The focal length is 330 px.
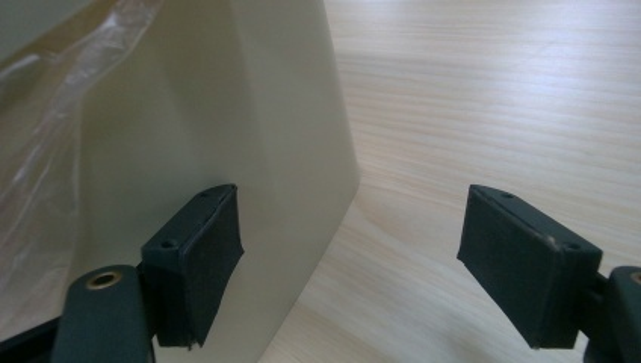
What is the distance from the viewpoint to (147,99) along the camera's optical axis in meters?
0.076

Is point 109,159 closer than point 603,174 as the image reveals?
Yes

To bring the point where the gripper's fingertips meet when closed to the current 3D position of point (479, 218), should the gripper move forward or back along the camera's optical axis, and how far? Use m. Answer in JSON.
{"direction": "back", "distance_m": 0.022}

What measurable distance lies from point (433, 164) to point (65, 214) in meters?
0.163

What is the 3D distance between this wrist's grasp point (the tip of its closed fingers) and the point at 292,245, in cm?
4.0

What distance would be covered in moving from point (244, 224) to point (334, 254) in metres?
0.072

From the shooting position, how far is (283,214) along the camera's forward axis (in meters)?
0.128

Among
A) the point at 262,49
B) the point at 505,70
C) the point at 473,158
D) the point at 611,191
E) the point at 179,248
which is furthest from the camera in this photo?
the point at 505,70

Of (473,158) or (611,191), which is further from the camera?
(473,158)

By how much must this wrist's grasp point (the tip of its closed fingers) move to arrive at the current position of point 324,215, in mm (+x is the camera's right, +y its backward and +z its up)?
(-7, -51, -10)

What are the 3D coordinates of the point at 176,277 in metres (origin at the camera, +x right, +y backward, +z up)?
(-0.028, -0.064, -0.019)

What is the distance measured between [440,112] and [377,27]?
13.6cm

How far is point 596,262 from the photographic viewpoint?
0.064 metres

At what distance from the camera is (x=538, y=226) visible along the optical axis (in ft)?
0.238

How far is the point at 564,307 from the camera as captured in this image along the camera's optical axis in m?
0.067

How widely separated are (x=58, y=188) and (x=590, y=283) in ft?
0.366

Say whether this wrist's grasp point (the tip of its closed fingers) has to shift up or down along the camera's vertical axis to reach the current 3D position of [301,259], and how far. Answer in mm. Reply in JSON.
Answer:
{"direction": "down", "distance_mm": 29}

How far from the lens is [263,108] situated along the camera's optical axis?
10.1 cm

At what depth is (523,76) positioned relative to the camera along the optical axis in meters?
0.206

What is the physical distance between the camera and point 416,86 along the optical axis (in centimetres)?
22.9

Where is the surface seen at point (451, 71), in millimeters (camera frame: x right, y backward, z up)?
(92, -229, 77)

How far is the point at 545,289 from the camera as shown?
6.8cm

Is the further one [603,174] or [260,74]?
[603,174]

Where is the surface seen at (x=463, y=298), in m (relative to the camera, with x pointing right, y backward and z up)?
(0.059, -0.134, -0.048)

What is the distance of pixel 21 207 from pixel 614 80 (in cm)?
26.2

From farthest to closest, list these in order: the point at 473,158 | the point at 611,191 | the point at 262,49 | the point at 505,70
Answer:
1. the point at 505,70
2. the point at 473,158
3. the point at 611,191
4. the point at 262,49

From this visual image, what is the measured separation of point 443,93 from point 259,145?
159mm
